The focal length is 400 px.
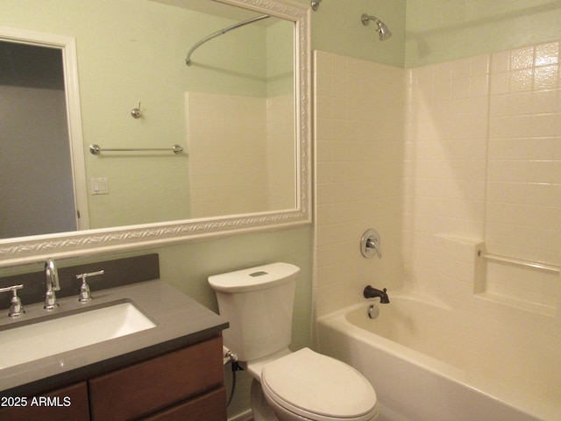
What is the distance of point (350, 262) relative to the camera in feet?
7.25

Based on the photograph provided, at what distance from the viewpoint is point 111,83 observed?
1.49 m

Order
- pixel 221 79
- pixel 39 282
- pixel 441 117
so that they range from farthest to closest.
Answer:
pixel 441 117 → pixel 221 79 → pixel 39 282

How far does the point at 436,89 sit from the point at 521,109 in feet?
1.57

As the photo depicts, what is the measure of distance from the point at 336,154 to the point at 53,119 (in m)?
1.29

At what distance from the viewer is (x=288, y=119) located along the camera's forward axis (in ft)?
6.43

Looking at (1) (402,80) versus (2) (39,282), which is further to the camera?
(1) (402,80)

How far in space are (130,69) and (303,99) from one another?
799mm

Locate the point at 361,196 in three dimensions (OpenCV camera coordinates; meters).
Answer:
(0.45, -0.08, 2.23)

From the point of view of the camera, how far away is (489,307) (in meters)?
2.10

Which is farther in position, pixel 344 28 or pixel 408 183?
pixel 408 183

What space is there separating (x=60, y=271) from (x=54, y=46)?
0.78m

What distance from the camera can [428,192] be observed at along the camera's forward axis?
94.2 inches

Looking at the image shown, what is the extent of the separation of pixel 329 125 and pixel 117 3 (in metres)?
1.08

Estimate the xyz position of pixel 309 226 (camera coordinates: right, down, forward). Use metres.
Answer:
(0.15, 0.08, 2.05)

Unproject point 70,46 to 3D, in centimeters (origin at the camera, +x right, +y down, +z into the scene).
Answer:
(-74, -58, 141)

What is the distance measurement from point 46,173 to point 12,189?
0.12 meters

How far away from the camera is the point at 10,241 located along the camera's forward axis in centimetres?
127

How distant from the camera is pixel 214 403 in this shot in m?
1.20

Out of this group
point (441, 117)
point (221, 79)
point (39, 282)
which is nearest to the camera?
point (39, 282)

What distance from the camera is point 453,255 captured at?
2.24m

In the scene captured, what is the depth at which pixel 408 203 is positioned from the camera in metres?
2.49

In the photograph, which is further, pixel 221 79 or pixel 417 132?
pixel 417 132
